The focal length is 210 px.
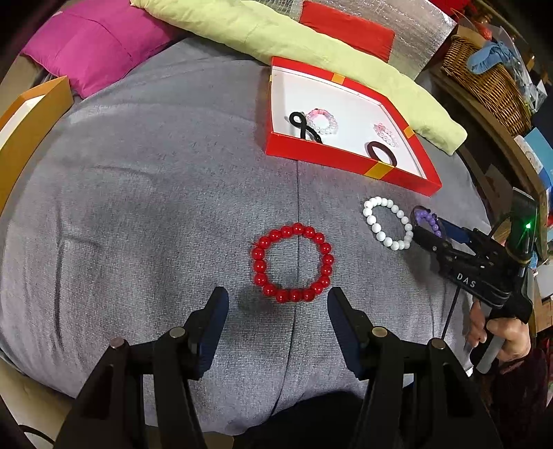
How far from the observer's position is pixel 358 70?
0.316 m

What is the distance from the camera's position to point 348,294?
0.160 metres

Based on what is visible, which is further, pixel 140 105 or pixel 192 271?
pixel 140 105

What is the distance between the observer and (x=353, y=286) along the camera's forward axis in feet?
0.539

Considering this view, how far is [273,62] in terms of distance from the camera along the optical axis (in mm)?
296

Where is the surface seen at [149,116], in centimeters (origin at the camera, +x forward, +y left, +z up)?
(18.2, 14.5, 13.7)

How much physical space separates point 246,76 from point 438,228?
370mm

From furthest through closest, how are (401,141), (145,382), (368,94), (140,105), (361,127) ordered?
(368,94) > (401,141) > (361,127) > (140,105) > (145,382)

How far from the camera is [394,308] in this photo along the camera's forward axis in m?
0.167

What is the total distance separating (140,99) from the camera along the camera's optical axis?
0.621 feet

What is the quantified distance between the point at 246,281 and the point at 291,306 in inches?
1.45

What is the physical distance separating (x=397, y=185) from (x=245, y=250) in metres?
0.221

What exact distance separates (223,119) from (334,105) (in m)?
0.195

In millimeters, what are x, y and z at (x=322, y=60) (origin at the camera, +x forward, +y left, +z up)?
(295, -89, 338)

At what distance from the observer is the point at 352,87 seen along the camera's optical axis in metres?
0.341

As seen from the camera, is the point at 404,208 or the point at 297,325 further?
the point at 404,208

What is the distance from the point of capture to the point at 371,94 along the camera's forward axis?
349mm

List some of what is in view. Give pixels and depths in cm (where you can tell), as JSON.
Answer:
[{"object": "orange box", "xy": [31, 114]}, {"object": "white bead bracelet", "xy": [386, 222]}, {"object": "magenta pillow", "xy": [93, 45]}, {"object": "red box", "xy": [349, 165], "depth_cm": 21.8}, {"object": "red bead bracelet", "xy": [293, 263]}, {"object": "wicker basket", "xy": [484, 76]}]
